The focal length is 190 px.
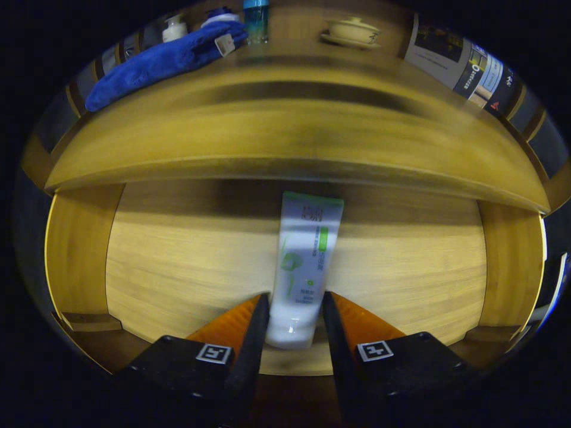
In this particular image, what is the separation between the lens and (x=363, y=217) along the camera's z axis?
15.9 centimetres

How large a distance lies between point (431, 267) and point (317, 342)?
0.435ft

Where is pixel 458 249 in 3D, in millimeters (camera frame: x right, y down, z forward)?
(182, 41, 141)

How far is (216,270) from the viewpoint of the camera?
0.498ft

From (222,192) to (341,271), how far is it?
131 mm

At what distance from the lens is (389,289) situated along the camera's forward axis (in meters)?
0.139

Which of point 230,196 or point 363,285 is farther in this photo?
point 230,196

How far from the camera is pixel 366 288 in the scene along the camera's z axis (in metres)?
0.141

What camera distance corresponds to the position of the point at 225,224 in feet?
0.538

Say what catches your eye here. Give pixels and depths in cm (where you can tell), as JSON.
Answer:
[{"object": "saucer", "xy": [356, 43]}, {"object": "open wooden drawer", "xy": [177, 262], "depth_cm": 15.3}, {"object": "blue towel", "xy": [160, 62]}, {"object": "countertop", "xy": [297, 125]}]

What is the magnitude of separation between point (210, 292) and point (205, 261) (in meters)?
0.031

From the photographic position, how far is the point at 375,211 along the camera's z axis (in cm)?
16.0

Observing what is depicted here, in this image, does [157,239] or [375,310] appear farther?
[157,239]

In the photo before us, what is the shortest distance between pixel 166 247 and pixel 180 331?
0.097 meters

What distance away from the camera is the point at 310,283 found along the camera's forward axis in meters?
0.132

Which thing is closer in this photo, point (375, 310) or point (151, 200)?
point (375, 310)

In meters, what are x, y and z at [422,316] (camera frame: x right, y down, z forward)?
(0.130, 0.112, 0.126)

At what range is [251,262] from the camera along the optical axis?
0.502ft
